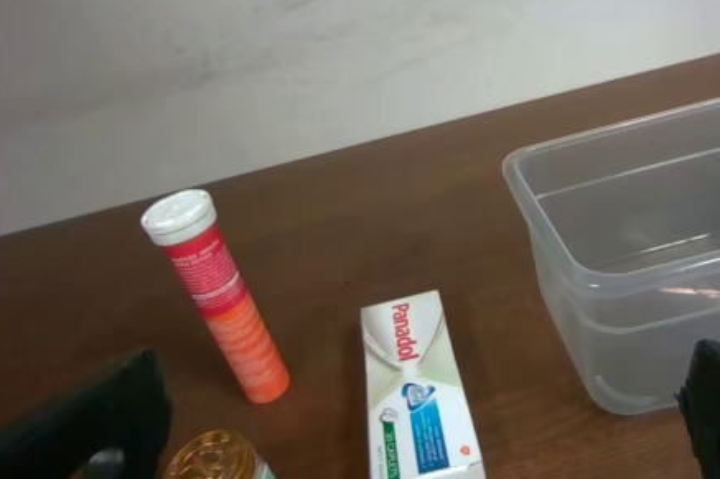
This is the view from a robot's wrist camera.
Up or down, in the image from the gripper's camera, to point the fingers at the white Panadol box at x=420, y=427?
down
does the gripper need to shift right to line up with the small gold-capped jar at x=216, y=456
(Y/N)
N
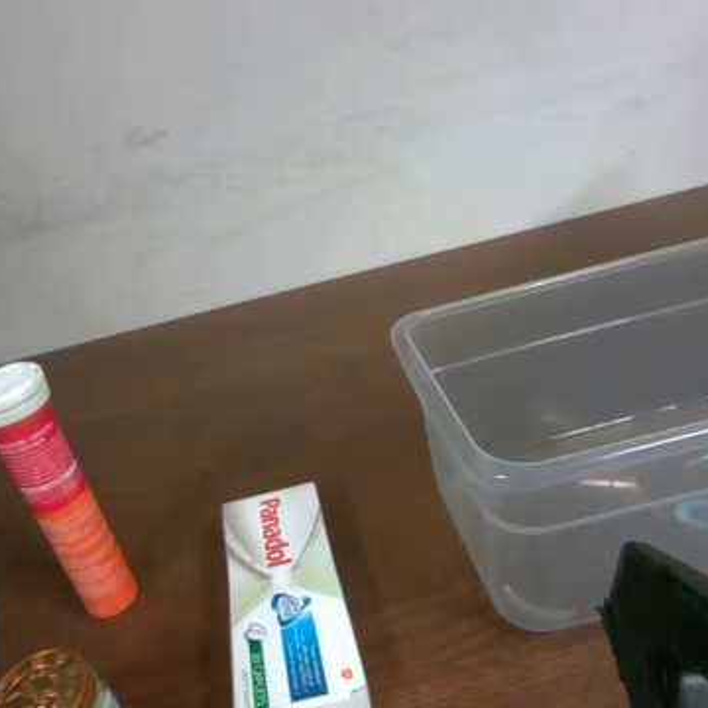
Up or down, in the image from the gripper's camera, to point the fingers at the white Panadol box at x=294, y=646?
down
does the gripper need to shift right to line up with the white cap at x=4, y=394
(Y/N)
N
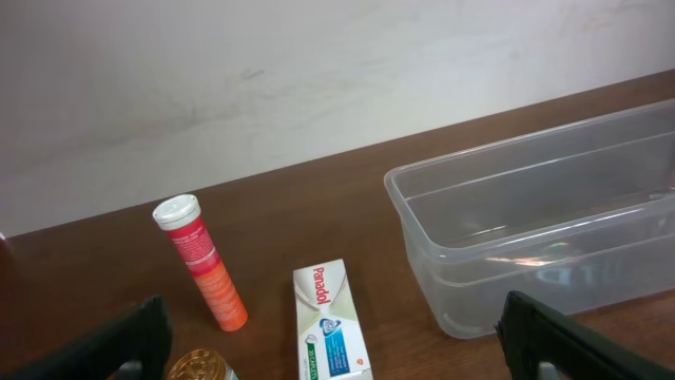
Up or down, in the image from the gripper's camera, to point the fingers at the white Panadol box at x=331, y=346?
down
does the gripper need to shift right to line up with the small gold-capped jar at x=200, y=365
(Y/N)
N
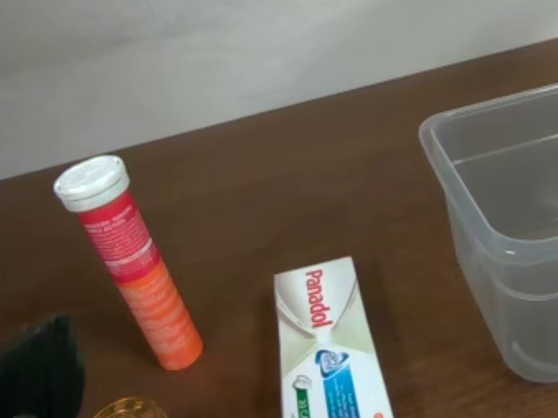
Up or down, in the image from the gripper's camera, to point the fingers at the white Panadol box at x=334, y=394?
down
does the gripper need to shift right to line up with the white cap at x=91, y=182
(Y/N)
N
